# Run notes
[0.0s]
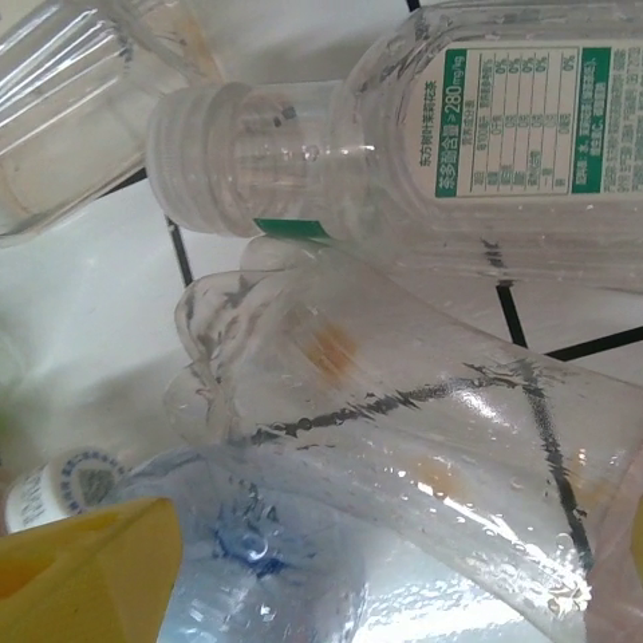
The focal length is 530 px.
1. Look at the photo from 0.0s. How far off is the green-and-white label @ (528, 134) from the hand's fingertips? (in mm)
75 millimetres
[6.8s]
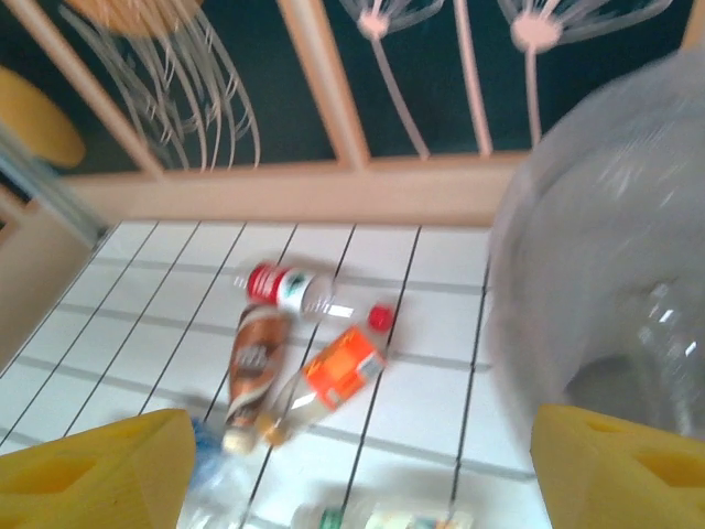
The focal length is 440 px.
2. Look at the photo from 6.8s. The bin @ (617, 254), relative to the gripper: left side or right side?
right
